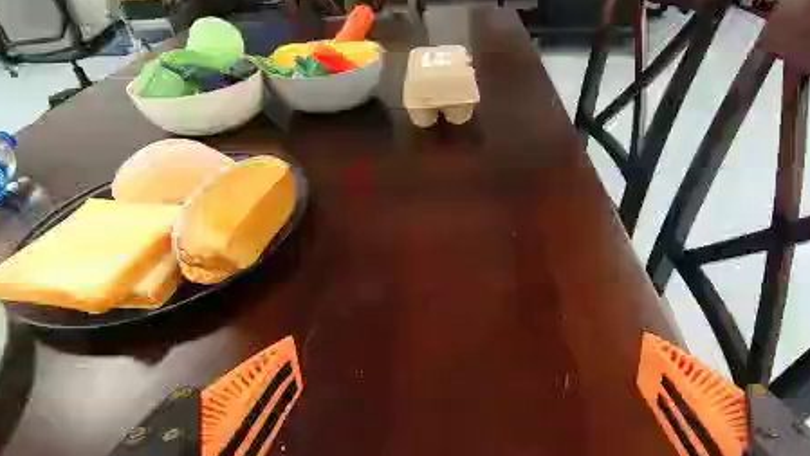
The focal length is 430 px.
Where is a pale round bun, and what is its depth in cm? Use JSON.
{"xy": [170, 172], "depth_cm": 41.5}
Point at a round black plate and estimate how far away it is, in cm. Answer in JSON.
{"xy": [147, 316], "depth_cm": 32.4}
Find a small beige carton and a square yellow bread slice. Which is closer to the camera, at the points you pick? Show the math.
Small beige carton: pixel (442, 85), depth ≈ 53.9 cm
Square yellow bread slice: pixel (78, 251), depth ≈ 33.8 cm
Comparison: 33.8 < 53.9
Closer: square yellow bread slice
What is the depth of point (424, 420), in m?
0.263
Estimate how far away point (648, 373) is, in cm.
17.4
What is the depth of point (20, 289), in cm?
31.6
